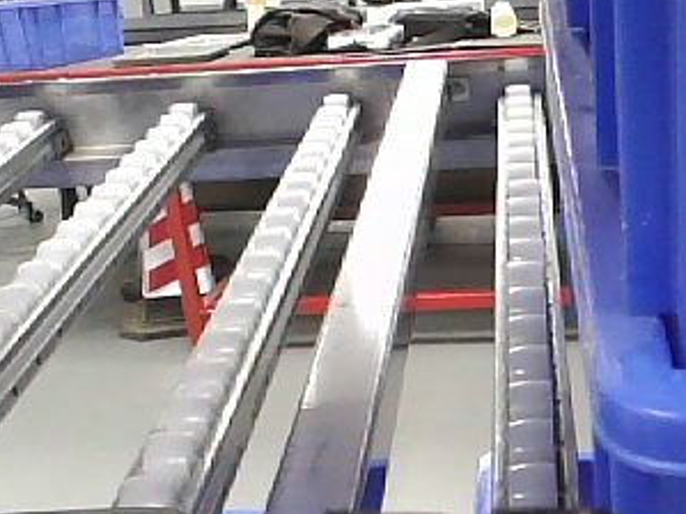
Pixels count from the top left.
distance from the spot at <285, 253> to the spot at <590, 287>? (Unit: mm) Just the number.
523
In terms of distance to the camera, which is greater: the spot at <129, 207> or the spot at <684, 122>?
spot at <129, 207>
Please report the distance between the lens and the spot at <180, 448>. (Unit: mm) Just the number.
561
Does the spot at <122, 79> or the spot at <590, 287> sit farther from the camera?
spot at <122, 79>
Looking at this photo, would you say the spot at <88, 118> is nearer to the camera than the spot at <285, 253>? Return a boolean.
false
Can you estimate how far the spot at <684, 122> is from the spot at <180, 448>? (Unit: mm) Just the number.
382
